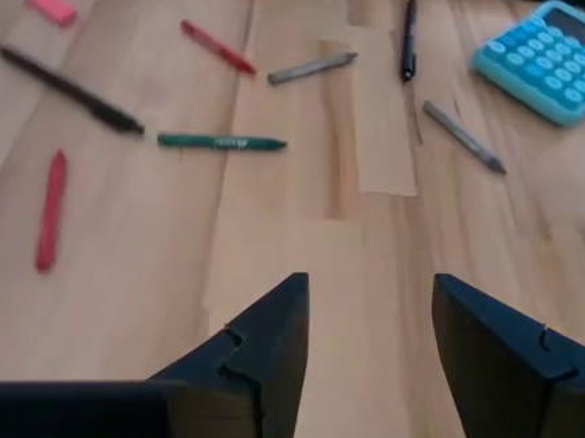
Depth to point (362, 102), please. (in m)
Somewhere near 0.355 m.
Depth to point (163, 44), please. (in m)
Somewhere near 0.376 m.
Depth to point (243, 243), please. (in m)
Somewhere near 0.271 m.
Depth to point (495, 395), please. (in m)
Somewhere near 0.072 m.
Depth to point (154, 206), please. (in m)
Somewhere near 0.282 m.
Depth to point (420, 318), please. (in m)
Somewhere near 0.250 m.
